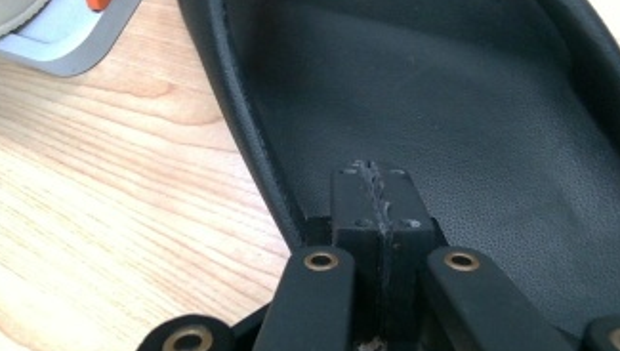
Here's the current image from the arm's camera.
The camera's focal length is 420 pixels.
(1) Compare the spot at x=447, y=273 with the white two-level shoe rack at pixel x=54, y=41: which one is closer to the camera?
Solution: The spot at x=447, y=273
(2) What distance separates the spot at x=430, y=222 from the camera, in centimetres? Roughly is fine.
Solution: Roughly 8 centimetres
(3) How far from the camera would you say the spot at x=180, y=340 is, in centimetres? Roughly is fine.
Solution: Roughly 6 centimetres
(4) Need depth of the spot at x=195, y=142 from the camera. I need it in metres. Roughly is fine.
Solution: Roughly 0.17 metres
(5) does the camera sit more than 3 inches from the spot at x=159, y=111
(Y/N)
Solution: Y
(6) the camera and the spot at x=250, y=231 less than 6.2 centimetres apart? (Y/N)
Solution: N
